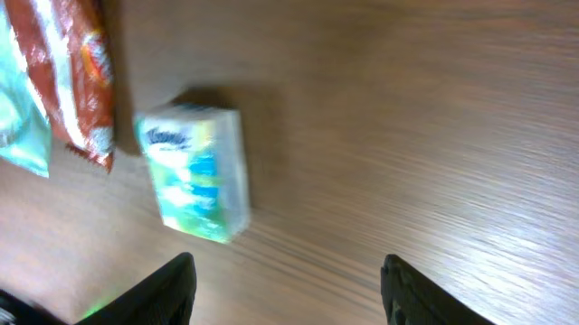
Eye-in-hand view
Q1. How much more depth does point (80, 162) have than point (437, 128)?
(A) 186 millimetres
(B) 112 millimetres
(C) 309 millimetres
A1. B

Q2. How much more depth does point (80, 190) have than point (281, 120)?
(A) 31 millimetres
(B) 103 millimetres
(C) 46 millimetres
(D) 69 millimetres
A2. B

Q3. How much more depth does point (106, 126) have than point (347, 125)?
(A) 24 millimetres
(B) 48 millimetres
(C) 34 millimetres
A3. B

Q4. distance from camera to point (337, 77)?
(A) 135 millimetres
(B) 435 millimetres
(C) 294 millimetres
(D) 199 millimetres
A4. A

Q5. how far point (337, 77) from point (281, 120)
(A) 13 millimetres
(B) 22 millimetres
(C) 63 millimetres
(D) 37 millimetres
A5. D

